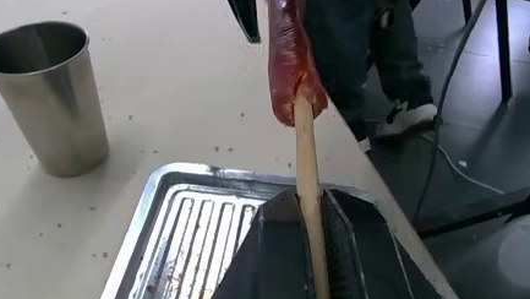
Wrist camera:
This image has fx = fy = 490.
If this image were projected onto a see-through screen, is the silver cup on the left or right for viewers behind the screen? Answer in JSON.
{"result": "right"}
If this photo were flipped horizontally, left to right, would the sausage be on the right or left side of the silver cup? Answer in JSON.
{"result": "left"}
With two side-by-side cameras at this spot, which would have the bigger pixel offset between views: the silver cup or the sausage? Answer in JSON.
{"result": "the sausage"}
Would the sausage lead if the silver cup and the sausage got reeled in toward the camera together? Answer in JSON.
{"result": "yes"}
